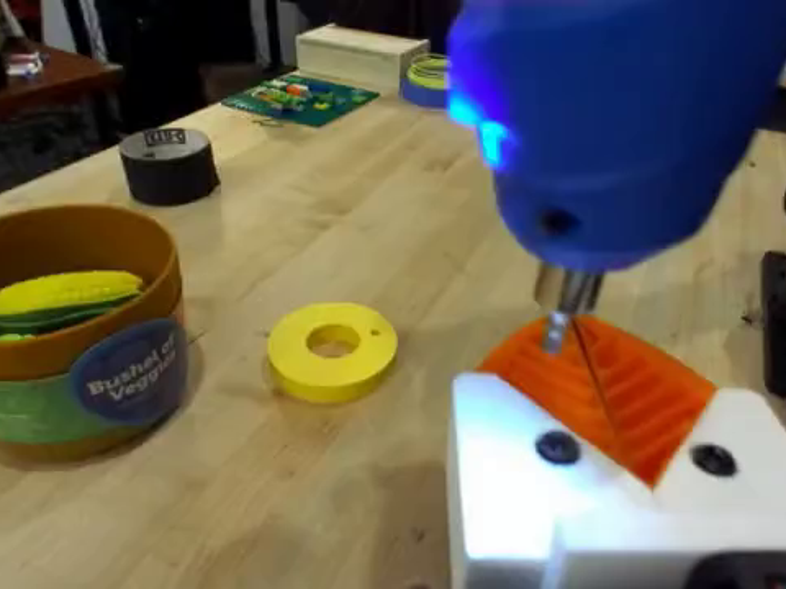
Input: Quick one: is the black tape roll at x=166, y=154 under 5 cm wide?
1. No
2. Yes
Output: 1. No
